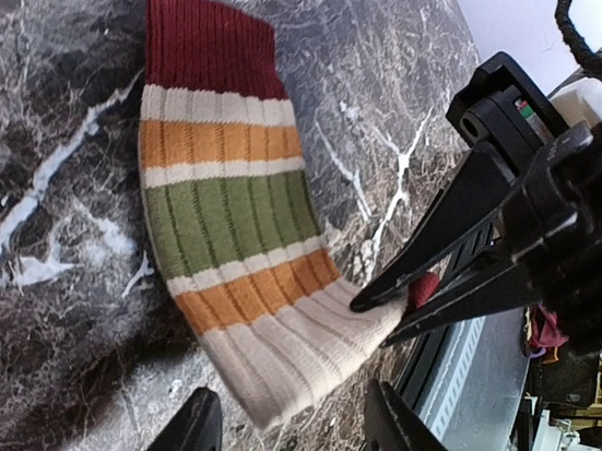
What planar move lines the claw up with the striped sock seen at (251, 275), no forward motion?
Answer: Left by 1.4 centimetres; up by 0.5 centimetres
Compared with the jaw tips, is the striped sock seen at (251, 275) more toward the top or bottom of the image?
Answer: Top
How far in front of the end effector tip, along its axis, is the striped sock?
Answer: About 5.2 centimetres
